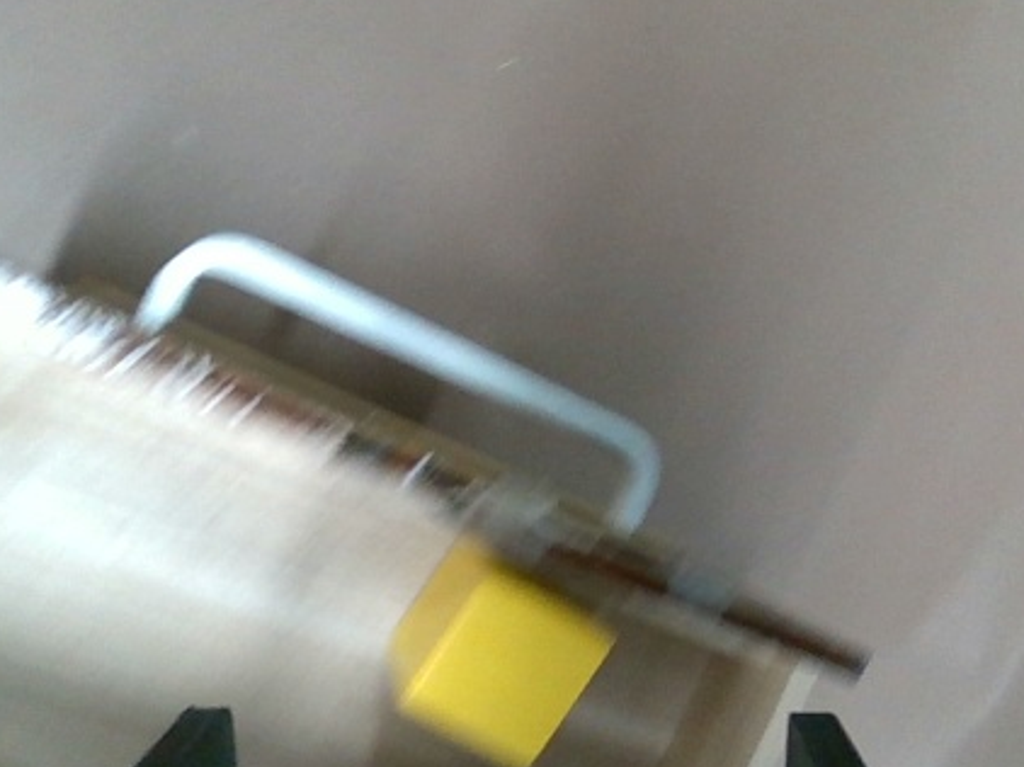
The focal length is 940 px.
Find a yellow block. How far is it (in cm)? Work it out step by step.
Pixel: (496, 656)
Edge pixels: (411, 610), (569, 709)
Size in pixels = √((569 - 411)² + (709 - 610)²) = 186 px
Actual size ≈ 6.1 cm
Depth = focal length · actual size / size in pixels = 940 · 6.1 / 186 = 30.8 cm
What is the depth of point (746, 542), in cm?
50.2
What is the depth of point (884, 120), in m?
0.480
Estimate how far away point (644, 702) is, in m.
0.351
